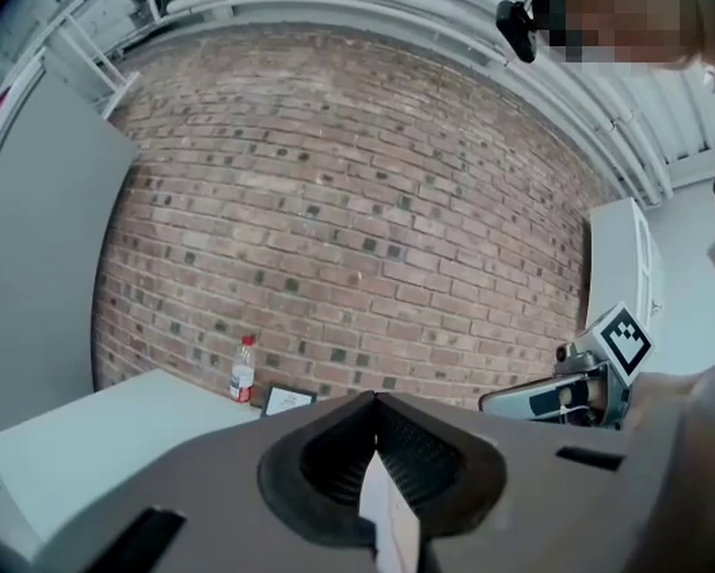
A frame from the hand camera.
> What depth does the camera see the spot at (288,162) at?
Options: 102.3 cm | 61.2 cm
61.2 cm
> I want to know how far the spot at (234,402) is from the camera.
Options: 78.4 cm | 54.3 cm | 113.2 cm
54.3 cm
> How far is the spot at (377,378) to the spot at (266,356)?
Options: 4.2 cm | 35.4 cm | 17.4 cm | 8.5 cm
35.4 cm
